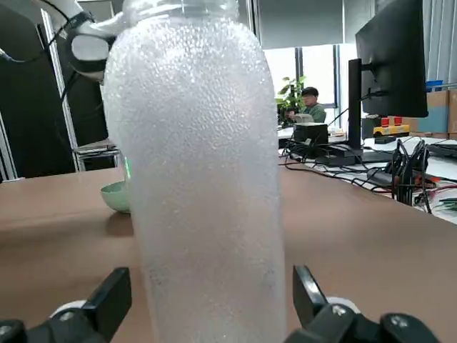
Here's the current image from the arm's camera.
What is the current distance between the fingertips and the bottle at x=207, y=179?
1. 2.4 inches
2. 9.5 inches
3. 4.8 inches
1
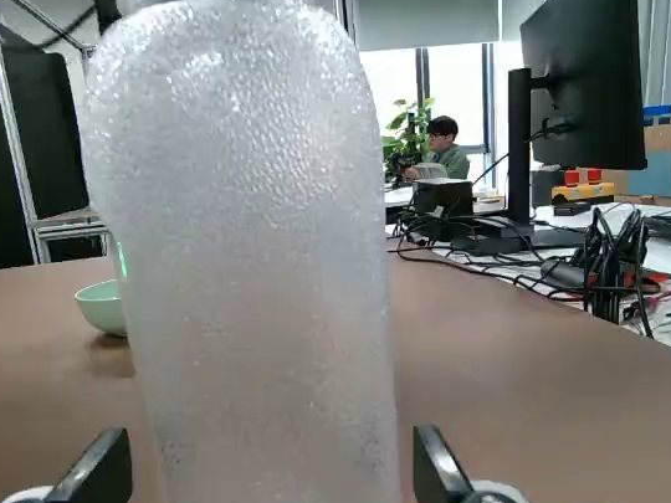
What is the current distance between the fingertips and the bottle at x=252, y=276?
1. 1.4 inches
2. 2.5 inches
2
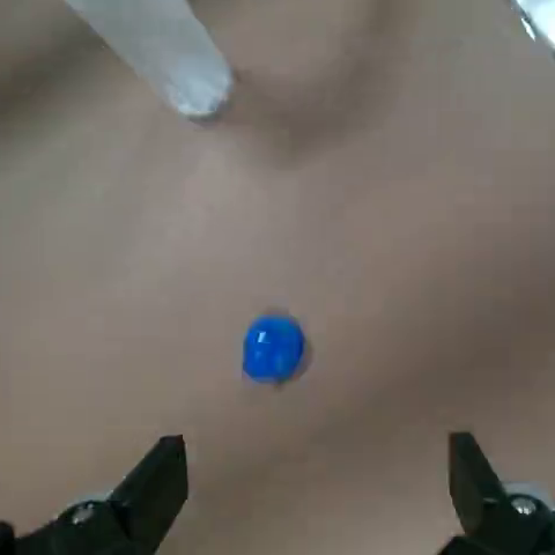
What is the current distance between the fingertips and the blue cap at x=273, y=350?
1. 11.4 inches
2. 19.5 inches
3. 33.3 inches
1
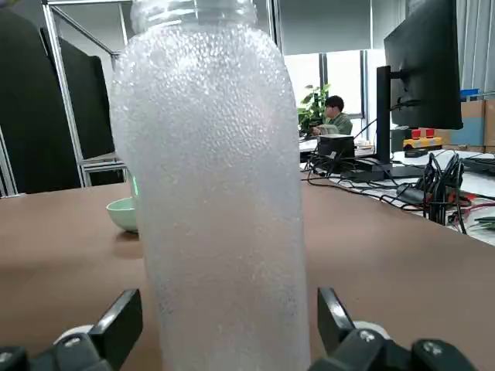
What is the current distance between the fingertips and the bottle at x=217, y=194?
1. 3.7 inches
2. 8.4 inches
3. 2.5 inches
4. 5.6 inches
3
